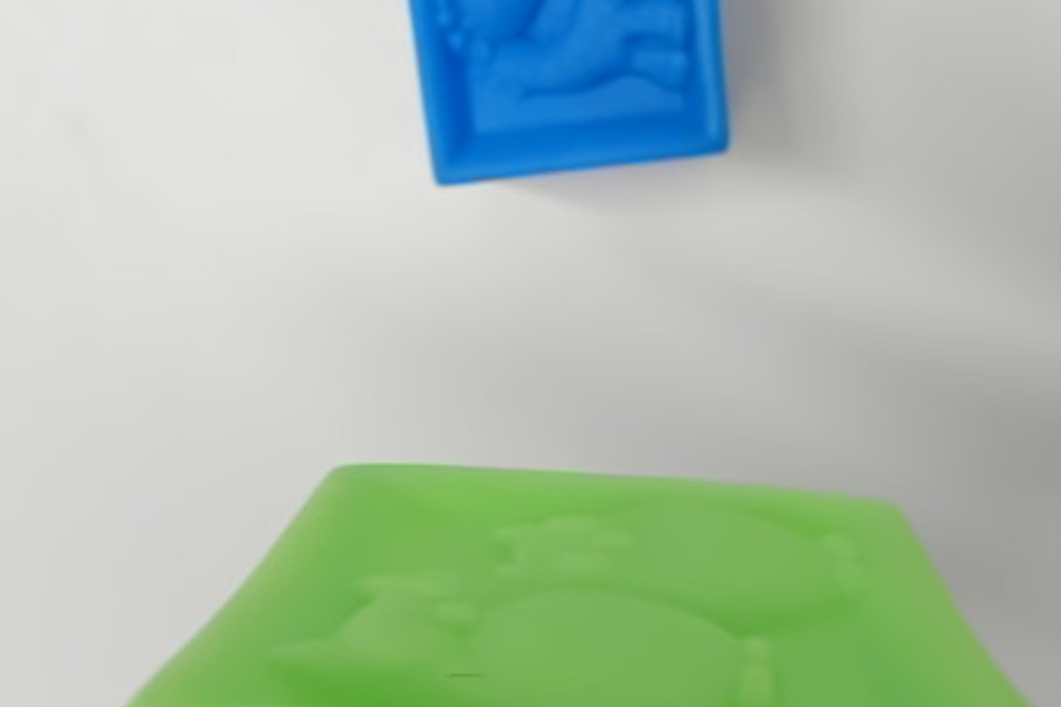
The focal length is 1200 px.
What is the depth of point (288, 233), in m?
0.27
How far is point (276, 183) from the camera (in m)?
0.27
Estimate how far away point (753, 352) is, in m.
0.28
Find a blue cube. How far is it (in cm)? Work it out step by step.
Location: (568, 43)
Edges: (420, 58), (718, 37)
Apparent span = √((718 − 420)² + (58 − 37)²) = 299 px
Physical span ≈ 5.3 cm
Depth = focal length × physical span ÷ apparent span = 1200 × 5.3 ÷ 299 = 21.3 cm
